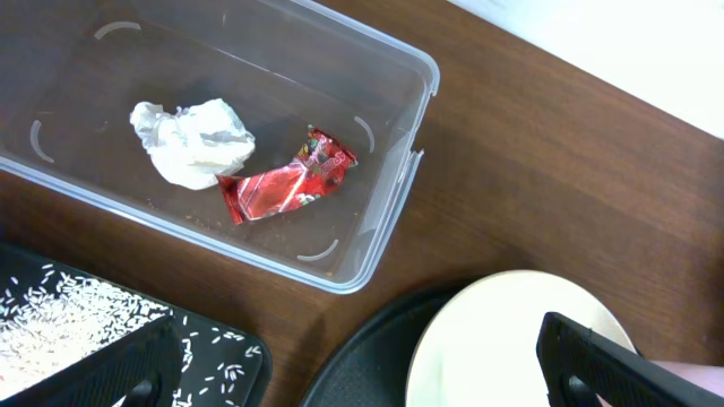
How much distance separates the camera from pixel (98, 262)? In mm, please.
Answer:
About 293 millimeters.
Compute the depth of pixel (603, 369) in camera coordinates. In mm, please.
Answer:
About 71 millimeters.
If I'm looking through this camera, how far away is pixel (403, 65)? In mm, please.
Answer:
About 282 millimeters.
